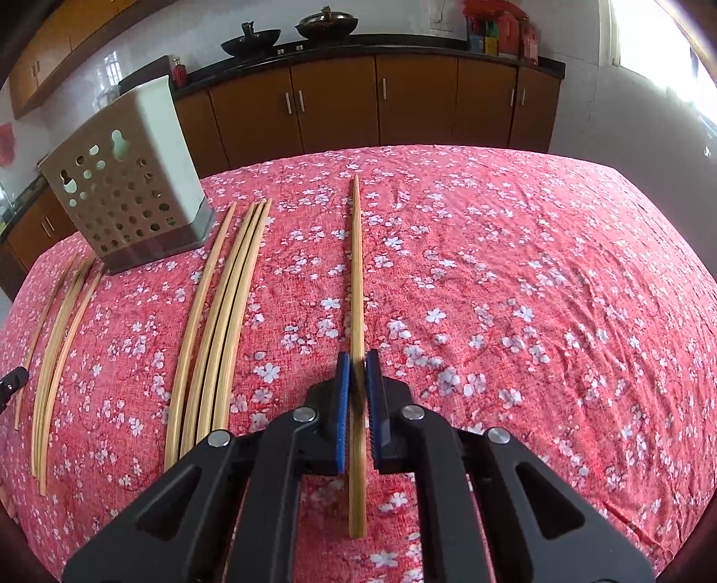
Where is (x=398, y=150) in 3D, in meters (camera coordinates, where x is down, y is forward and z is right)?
(-0.171, 0.301, 0.049)

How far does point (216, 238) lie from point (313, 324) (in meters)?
0.129

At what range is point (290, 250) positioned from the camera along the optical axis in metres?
0.191

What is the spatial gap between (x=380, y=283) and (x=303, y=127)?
1249mm

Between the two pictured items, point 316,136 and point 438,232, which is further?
point 316,136

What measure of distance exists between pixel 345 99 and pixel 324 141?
239mm

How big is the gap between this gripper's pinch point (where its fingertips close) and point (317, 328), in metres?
0.034

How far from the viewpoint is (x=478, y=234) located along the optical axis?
0.193 m

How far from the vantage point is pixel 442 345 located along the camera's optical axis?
5.29 inches

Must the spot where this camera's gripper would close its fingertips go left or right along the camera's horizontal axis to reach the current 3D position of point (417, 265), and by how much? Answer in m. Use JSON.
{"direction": "right", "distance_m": 0.037}

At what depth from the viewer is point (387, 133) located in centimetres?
121.3

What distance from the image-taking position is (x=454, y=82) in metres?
1.015

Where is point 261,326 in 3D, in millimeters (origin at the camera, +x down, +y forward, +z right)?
(20, 150, -55)

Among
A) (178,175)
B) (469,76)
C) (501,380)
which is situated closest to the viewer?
(501,380)

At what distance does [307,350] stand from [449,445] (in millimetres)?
95

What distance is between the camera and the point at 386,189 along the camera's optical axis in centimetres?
23.9

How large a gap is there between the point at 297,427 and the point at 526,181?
319 millimetres

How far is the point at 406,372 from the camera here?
12.8cm

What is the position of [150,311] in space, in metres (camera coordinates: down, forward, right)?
(0.014, 0.161, -0.153)

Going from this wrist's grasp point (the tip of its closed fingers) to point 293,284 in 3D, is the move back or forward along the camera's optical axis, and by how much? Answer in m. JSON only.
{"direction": "forward", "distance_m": 0.040}

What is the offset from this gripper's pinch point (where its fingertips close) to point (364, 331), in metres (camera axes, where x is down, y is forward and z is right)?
(-0.016, 0.015, 0.002)

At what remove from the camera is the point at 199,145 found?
1045mm

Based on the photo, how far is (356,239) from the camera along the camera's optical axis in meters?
0.189

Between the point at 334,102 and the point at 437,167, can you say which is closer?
the point at 437,167

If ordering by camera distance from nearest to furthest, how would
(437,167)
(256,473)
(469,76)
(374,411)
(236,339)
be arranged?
(256,473)
(374,411)
(236,339)
(437,167)
(469,76)

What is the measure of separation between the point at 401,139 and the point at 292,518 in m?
1.480

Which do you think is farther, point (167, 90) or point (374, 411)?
point (167, 90)
